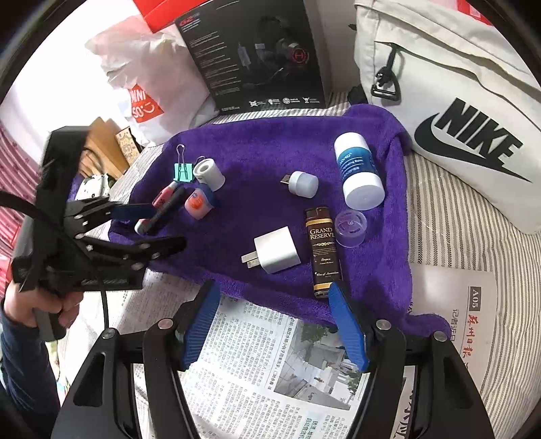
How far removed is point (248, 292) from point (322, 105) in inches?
11.92

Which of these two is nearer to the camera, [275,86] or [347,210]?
[347,210]

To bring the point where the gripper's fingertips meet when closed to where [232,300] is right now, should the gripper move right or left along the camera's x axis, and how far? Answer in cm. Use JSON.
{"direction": "left", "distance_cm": 3.9}

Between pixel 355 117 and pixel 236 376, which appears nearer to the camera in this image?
pixel 236 376

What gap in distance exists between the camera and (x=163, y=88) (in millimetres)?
258

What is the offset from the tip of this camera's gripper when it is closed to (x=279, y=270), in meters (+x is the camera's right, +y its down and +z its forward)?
(0.003, -0.003, 0.042)

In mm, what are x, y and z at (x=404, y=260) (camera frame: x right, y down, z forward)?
(85, 20, 117)

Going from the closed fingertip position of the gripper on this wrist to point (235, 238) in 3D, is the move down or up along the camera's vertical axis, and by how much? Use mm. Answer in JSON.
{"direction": "up", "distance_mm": 28}

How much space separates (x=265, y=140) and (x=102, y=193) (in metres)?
1.141

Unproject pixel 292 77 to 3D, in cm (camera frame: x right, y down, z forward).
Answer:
(2.7, -23.4, 25.7)

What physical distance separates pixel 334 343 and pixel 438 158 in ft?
0.699

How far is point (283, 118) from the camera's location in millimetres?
234

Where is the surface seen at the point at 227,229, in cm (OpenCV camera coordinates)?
(-4.8, -0.1, 20.8)

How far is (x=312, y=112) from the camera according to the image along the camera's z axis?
29.1 cm

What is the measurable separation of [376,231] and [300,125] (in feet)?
0.507

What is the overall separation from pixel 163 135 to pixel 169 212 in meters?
0.237

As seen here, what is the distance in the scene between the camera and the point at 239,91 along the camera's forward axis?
30.4cm

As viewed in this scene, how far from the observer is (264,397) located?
123 millimetres

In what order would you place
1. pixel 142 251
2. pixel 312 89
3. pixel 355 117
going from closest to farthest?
pixel 142 251, pixel 355 117, pixel 312 89

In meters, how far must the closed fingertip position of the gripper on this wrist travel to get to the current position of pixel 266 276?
0.043

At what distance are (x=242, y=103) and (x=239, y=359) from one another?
38.5 cm

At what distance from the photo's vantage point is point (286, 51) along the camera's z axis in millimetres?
217

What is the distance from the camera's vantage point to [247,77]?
273 mm

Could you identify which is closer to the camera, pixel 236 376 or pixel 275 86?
pixel 236 376

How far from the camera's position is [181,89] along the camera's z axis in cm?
28.6

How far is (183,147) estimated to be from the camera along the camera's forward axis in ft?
0.974

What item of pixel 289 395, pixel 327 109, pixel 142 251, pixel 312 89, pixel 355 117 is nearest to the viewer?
pixel 289 395
